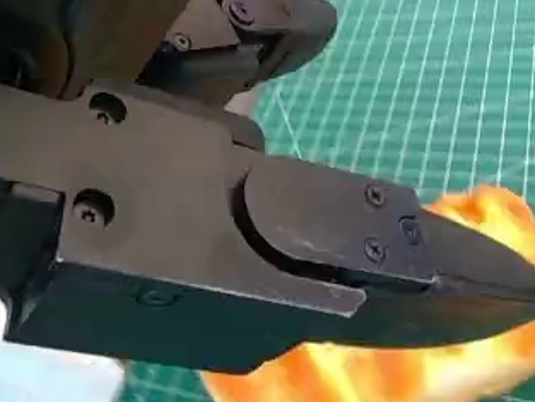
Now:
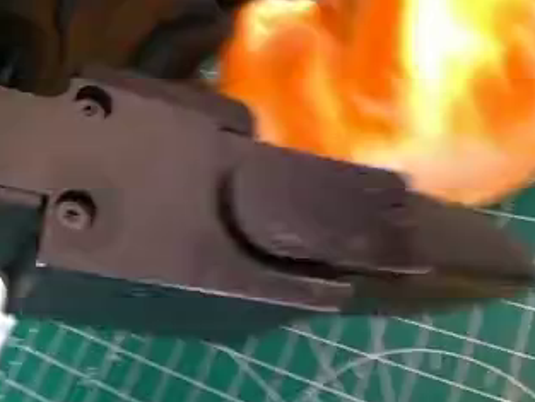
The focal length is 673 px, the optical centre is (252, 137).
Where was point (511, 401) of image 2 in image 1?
out of view
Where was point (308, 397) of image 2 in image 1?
out of view
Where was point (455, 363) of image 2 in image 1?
out of view
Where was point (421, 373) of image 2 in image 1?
out of view
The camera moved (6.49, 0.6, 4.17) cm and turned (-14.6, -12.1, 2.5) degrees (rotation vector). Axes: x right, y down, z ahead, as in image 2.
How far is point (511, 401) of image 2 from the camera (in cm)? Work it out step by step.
In image 1: out of view, so can't triangulate
Depth by eye ~ 13.4 cm
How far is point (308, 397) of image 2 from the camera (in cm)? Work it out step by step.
In image 1: out of view, so can't triangulate
Depth by eye ~ 15.2 cm
